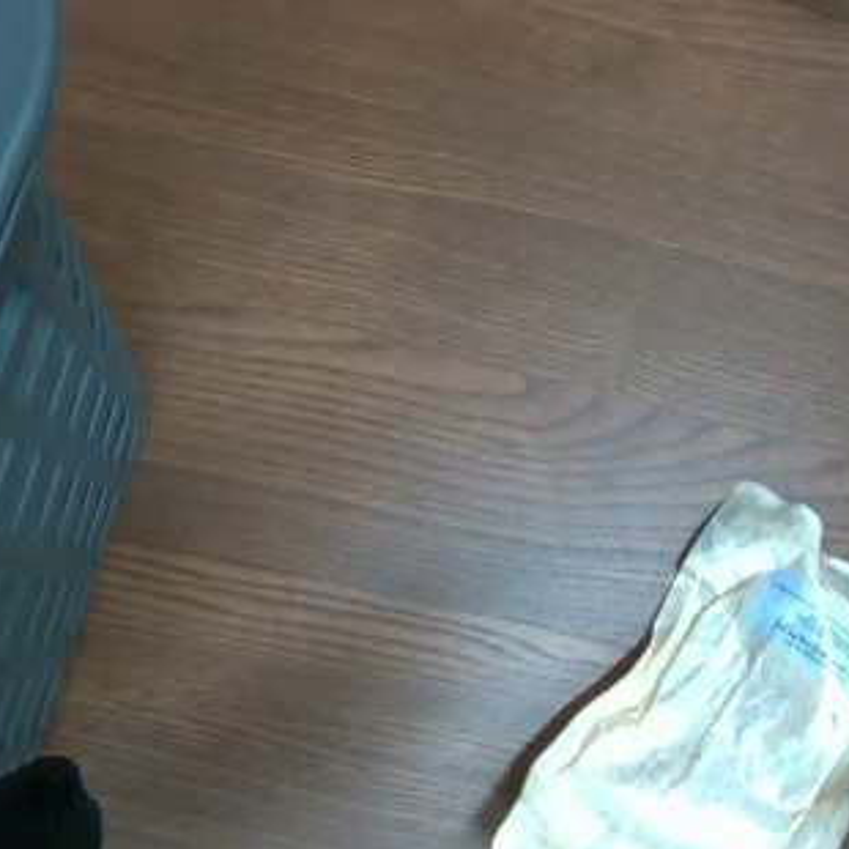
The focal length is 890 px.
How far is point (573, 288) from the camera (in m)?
0.467
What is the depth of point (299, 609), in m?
0.425
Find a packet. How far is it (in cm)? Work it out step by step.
Location: (694, 792)
Endpoints: (631, 671), (847, 826)
Size in pixels = sqrt((847 - 631)^2 + (826 - 671)^2) = 266 px
True size ≈ 12.3 cm
Depth = focal length * true size / size in pixels = 890 * 12.3 / 266 = 41.2 cm
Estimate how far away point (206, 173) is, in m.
0.448
